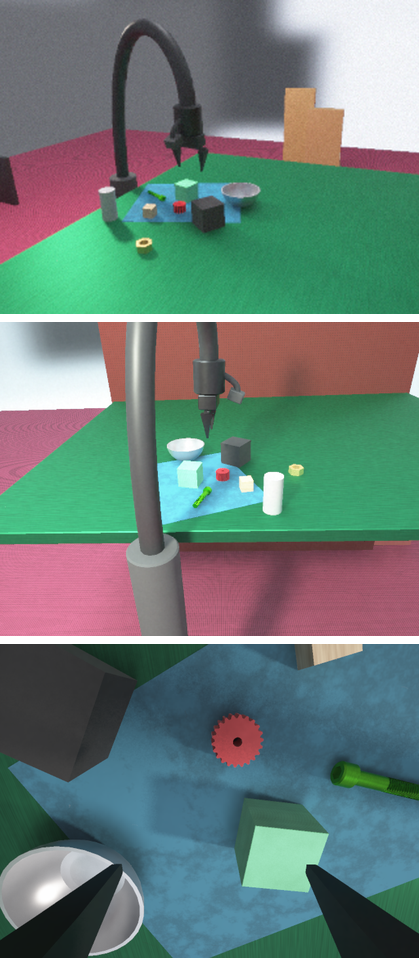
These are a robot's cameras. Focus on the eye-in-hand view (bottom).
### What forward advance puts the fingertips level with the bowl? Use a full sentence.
Counting only the direction the gripper points, the bowl is ahead of the jaw tips by 10.5 centimetres.

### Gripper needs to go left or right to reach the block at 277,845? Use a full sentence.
In the photo, the block at 277,845 is found to the right of the gripper.

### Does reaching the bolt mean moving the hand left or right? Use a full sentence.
The side of the gripper that the bolt is on is the right.

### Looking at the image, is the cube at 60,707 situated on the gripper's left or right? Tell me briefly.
The cube at 60,707 lies to the gripper's left.

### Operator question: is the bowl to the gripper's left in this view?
Yes

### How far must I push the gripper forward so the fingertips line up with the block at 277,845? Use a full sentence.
The gripper's remaining advance to be level with the block at 277,845 is 6.5 centimetres.

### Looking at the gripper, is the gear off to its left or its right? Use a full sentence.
Aligning the TCP with the gear requires a shift to the right.

